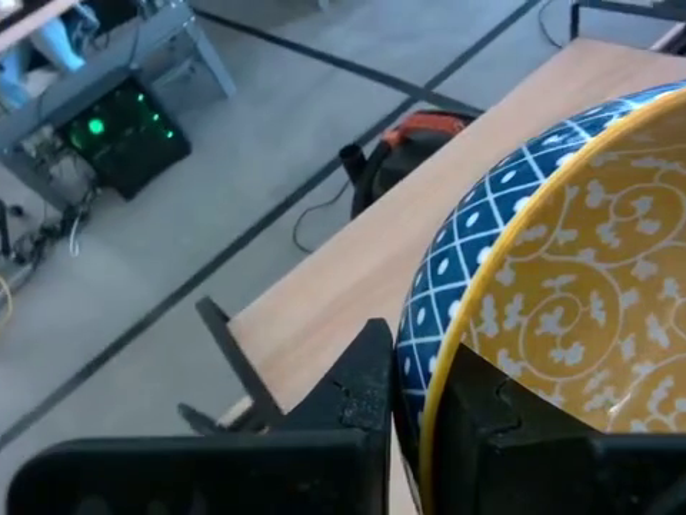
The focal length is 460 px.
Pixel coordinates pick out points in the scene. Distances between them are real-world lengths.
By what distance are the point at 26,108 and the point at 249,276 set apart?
148.1cm

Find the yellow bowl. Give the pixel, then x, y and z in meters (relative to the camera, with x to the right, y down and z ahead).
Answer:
(642, 299), at (0.083, 0.012, 0.124)

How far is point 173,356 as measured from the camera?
167.0 cm

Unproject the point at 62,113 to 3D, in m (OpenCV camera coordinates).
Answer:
(-1.305, -0.668, 2.191)

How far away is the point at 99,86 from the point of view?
87.65 inches

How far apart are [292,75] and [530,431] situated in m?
3.04

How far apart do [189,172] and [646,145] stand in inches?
101.19

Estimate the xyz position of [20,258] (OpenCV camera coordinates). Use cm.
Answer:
(-165.3, 0.4, 241.8)

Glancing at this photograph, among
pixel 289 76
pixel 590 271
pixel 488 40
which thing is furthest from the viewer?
pixel 289 76

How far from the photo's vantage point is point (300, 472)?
0.04m

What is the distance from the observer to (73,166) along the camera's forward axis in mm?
2649

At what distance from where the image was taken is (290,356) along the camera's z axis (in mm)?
353

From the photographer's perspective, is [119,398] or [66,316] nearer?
[119,398]

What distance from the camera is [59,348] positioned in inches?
74.83

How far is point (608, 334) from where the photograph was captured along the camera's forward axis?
126mm

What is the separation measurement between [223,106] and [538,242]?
301.1 cm

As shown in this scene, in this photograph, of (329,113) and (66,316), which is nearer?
(66,316)

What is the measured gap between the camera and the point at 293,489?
0.117ft
